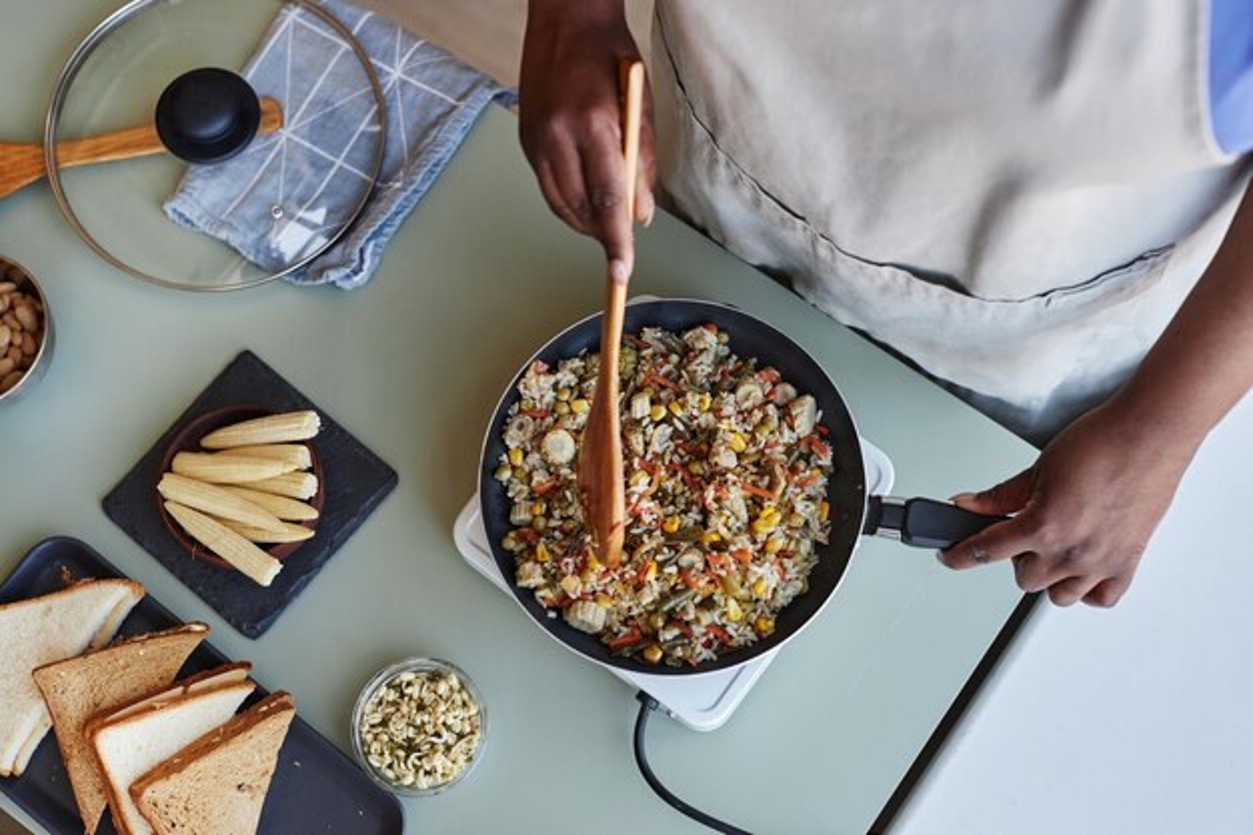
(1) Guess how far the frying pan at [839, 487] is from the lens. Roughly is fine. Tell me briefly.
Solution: Approximately 120 cm.
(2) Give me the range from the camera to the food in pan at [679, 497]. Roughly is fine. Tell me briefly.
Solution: I'd say 121 cm.
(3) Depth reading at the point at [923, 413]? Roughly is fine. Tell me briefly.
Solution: I'd say 127 cm.
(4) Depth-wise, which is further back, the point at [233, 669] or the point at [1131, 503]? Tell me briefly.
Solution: Probably the point at [233, 669].
